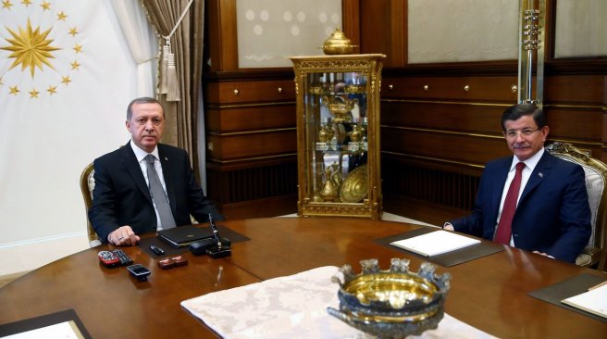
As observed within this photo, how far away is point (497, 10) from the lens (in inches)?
164

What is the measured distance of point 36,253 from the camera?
4.26m

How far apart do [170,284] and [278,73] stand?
11.7ft

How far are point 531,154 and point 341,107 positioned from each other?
2.36m

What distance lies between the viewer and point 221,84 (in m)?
4.85

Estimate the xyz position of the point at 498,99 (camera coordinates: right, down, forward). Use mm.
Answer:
(1349, -484, 4172)

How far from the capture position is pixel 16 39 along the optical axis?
4211 millimetres

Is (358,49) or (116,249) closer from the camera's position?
(116,249)

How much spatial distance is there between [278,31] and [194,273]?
11.8 ft

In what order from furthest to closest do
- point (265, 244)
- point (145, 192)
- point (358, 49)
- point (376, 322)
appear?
point (358, 49), point (145, 192), point (265, 244), point (376, 322)

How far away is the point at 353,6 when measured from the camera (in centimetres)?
534

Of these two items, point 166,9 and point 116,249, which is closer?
point 116,249

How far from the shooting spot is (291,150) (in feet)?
17.3

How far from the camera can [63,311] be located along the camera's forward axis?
151 cm

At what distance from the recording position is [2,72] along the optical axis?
418cm

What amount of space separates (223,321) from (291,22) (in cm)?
404

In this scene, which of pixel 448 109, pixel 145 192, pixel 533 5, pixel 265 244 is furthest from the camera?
pixel 448 109

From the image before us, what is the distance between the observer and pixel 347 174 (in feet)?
15.4

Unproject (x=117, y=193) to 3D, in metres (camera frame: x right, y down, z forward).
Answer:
(-0.79, 0.10, 2.56)

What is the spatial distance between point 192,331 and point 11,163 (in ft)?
11.3

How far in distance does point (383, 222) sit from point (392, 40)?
301cm

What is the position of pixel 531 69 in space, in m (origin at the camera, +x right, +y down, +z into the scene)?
(1.42, -0.62, 3.74)
